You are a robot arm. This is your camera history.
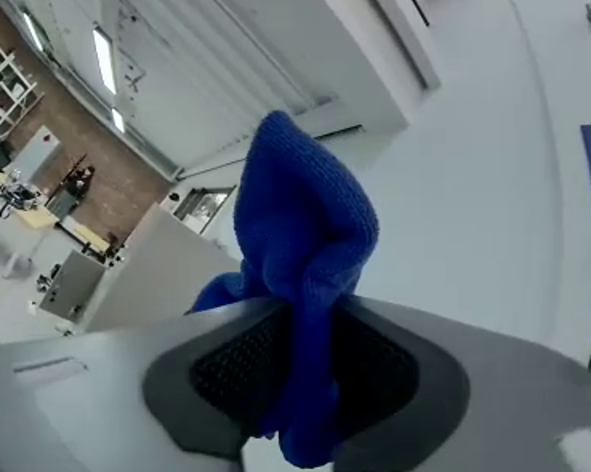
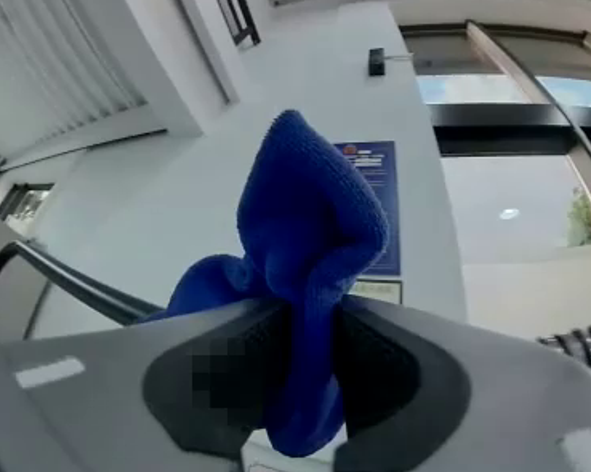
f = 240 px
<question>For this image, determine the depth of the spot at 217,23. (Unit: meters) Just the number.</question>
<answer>0.87</answer>
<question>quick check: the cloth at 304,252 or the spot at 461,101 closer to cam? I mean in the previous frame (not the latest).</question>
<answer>cloth at 304,252</answer>
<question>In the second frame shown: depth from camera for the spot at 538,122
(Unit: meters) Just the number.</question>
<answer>0.79</answer>
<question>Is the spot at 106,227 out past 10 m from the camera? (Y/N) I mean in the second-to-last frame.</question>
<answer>N</answer>
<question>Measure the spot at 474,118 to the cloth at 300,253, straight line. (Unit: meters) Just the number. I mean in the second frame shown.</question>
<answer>1.36</answer>
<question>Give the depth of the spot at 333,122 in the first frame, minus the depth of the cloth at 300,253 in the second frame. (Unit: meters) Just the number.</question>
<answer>1.12</answer>
